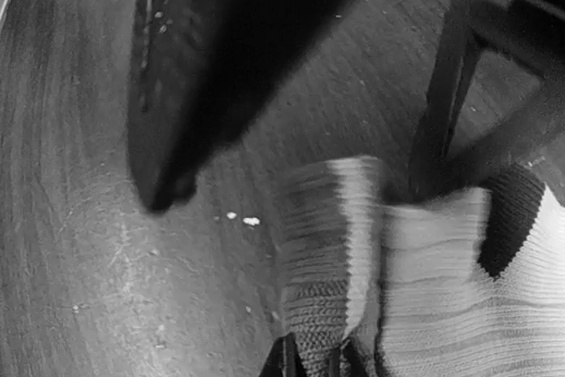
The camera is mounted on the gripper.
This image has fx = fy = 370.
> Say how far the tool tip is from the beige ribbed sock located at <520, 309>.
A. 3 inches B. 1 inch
A
